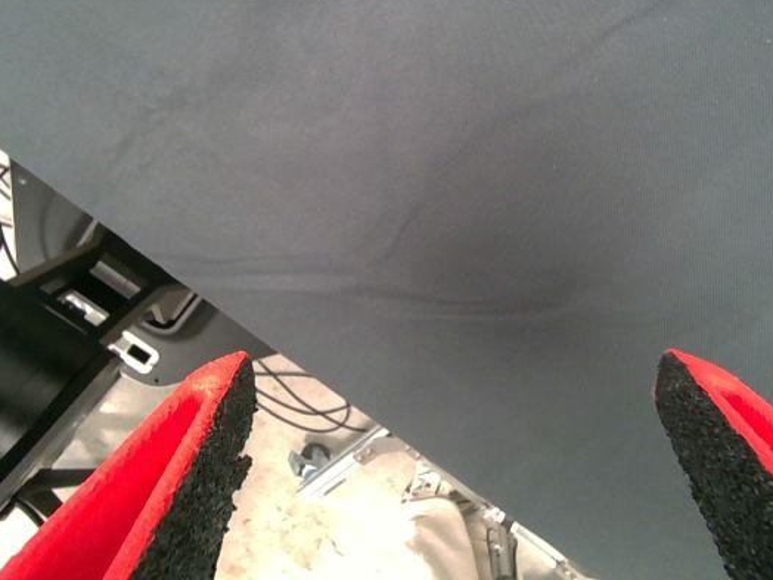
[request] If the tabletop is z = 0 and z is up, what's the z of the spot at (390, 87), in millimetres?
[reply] 0
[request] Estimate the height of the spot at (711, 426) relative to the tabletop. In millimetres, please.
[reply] 163
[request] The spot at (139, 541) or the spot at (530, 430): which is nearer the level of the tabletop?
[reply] spot at (530, 430)
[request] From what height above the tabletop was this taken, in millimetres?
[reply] 231
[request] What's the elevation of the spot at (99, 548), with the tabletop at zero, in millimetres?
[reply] 187
